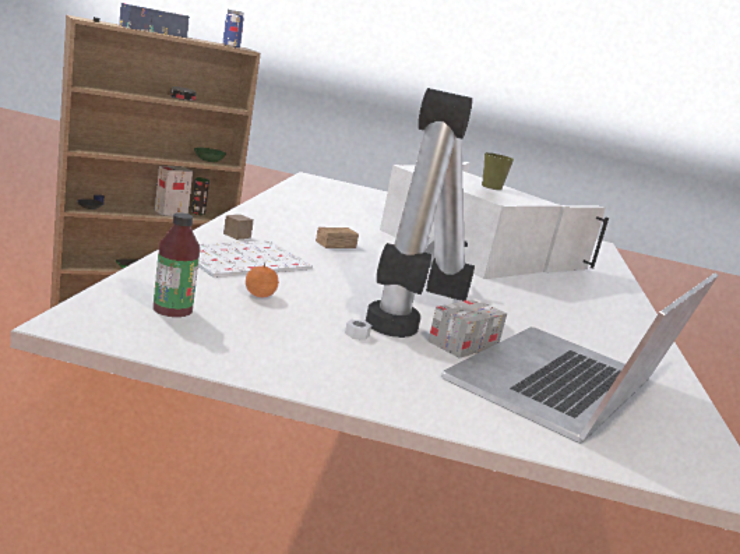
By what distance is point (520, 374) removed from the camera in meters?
1.201

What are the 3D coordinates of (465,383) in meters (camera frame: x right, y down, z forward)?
(0.149, 0.165, 1.133)

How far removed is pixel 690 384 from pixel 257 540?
3.461 feet

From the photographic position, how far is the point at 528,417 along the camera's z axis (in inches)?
42.38

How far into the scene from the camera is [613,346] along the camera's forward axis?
4.762 ft

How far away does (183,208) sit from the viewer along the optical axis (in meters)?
2.710

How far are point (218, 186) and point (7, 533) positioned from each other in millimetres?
1539

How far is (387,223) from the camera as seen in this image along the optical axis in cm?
195.4

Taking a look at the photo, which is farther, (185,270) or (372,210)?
(372,210)

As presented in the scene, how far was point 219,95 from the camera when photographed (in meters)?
2.726

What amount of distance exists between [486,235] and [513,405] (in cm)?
69.0

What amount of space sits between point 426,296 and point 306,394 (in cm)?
55.6

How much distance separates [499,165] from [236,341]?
0.951 metres

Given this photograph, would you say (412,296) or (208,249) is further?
(208,249)

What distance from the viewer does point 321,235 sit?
1.728m

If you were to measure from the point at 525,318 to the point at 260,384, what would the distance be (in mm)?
683

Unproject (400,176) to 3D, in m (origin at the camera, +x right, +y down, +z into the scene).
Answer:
(0.079, -0.262, 1.906)

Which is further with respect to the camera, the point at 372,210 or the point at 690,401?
the point at 372,210

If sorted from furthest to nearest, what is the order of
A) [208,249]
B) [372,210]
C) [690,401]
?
[372,210] > [208,249] > [690,401]

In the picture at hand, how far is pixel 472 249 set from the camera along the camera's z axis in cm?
174.6

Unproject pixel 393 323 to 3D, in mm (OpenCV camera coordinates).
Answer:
(40, 80, 1272)

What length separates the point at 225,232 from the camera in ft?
5.462

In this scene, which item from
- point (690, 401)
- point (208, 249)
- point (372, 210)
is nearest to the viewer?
point (690, 401)
